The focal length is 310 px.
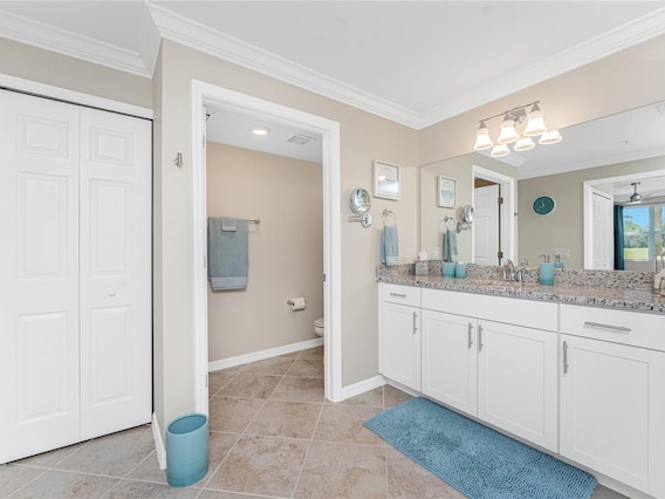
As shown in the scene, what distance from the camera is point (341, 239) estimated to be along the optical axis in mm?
2368

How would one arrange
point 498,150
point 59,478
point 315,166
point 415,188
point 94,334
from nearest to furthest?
point 59,478
point 94,334
point 498,150
point 415,188
point 315,166

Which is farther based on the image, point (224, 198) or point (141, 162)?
point (224, 198)

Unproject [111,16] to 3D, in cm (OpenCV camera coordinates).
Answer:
(-115, -121, 160)

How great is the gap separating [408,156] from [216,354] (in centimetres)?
262

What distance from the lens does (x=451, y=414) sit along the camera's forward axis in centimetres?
215

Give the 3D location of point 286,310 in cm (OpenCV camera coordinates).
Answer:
(-53, 70, 353)

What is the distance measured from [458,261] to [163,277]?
223 centimetres

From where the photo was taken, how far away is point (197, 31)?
66.1 inches

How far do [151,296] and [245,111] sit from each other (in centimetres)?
135

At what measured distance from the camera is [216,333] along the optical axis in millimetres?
3031

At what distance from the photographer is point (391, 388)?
2573mm

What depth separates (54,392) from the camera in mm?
1761

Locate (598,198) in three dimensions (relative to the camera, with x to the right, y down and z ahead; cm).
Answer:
(168, -32, 197)

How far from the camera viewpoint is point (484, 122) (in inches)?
93.0

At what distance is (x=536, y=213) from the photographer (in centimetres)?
225

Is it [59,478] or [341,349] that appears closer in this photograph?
[59,478]

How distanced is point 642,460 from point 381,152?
2.34 meters

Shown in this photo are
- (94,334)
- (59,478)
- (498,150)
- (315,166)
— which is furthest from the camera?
(315,166)

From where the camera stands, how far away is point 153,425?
6.47 ft

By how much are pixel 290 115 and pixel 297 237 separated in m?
1.73

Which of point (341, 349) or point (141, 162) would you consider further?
point (341, 349)

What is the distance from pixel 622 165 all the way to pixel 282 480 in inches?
103
